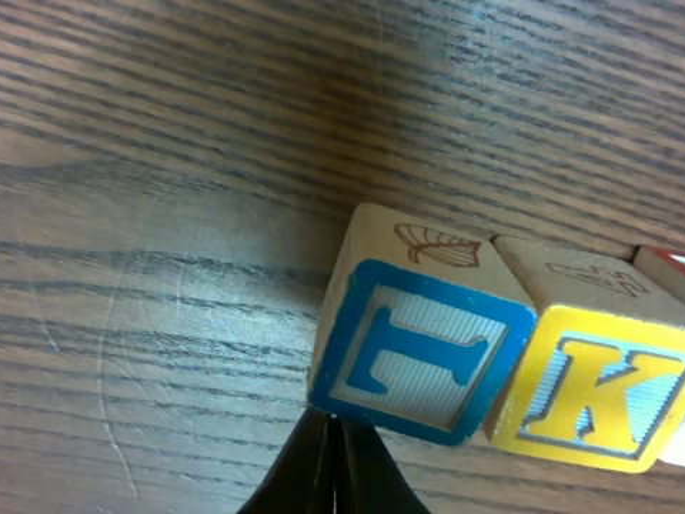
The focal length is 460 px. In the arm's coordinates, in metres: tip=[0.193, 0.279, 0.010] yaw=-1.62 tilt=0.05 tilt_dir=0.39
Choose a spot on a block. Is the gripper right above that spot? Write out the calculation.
Block: pixel (427, 321)
Spot straight below the gripper: (334, 369)
Gap right in the picture ≈ 0.015 m
Gap up in the picture ≈ 0.033 m
Picture right, in the arm's axes = (cos(yaw), sin(yaw)) = (cos(-1.62), sin(-1.62)) = (-0.049, -0.999)
Picture up, in the arm's axes = (-sin(yaw), cos(yaw)) = (0.999, -0.049)
Move = gap right × picture right + gap up × picture up = 0.015 × (-0.049, -0.999) + 0.033 × (0.999, -0.049) = (0.032, -0.017) m
Goal = tip + move = (0.193, 0.279) + (0.032, -0.017) = (0.225, 0.262) m
Length of the move = √(0.032² + (-0.017)²) = 0.036 m
Lined up (within 0.02 m)? 0.036 ≥ 0.02, so no
